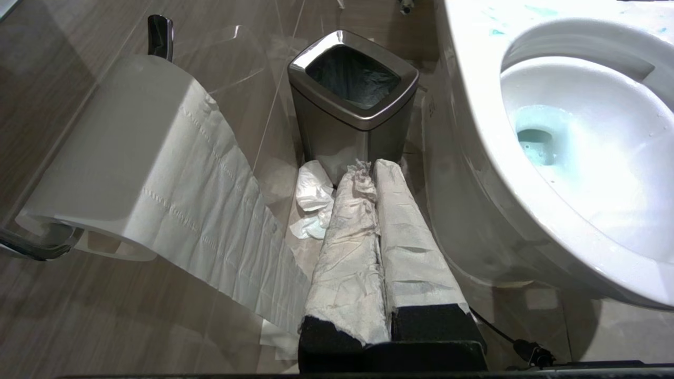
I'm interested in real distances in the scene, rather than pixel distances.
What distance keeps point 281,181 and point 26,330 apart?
0.557 meters

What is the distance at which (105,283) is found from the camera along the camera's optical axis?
0.280 metres

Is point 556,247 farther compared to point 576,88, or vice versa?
point 576,88

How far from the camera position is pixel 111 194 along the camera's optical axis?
16.7 cm

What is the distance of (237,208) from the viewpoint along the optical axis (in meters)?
0.278

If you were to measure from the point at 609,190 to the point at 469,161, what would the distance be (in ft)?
0.874

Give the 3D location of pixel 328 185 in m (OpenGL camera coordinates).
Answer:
(-0.031, 0.016, -0.872)

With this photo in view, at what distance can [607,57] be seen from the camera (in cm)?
55.0

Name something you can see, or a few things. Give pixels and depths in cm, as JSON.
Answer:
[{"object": "bowl", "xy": [474, 130], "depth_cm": 43.3}, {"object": "paper roll", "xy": [132, 152], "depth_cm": 17.8}]

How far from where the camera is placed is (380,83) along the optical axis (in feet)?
2.376

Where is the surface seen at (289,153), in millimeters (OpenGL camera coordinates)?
(-119, 90, -794)

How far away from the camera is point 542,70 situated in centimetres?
57.2

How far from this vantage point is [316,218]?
84.8cm

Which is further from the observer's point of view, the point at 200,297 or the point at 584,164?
the point at 584,164

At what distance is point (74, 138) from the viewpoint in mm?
176

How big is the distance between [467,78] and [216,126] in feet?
1.214

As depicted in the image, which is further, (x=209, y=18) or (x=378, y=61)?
(x=378, y=61)

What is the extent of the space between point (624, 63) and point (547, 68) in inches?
4.32
